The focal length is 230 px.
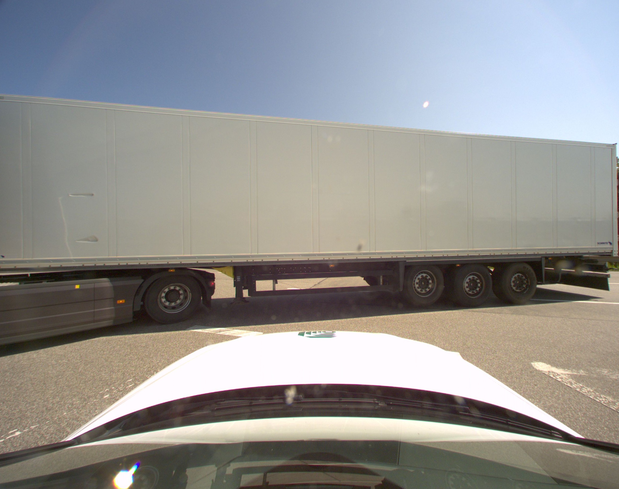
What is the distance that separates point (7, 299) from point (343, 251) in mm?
5573

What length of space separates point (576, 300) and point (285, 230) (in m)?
7.45

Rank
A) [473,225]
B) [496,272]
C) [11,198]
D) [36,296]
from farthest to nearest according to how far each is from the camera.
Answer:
1. [496,272]
2. [473,225]
3. [11,198]
4. [36,296]

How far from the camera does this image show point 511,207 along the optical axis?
18.3 feet

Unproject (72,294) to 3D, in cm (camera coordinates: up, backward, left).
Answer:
(-83, -384, 399)

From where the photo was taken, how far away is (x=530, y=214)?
18.6 feet

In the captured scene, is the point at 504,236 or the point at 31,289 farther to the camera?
the point at 504,236

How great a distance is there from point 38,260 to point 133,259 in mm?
1517

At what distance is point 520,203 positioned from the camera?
5620 millimetres

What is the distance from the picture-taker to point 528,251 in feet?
18.6

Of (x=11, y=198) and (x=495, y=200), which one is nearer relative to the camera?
(x=11, y=198)

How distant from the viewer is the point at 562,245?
5.83m

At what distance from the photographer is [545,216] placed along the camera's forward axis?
5.76 meters

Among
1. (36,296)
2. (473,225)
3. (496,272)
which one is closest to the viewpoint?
(36,296)

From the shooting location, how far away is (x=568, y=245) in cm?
585

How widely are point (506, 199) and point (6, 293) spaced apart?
9.72 m

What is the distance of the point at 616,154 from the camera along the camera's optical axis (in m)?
6.06

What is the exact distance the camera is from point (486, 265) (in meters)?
6.10

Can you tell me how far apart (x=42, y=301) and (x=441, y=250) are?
734 cm

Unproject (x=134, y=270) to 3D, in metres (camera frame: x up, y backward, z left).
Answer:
(-0.72, -6.18, 4.78)

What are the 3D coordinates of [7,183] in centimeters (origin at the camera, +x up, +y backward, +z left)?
(100, -393, 519)

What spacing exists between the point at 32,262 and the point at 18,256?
23 centimetres

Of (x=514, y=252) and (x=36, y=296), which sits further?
(x=514, y=252)
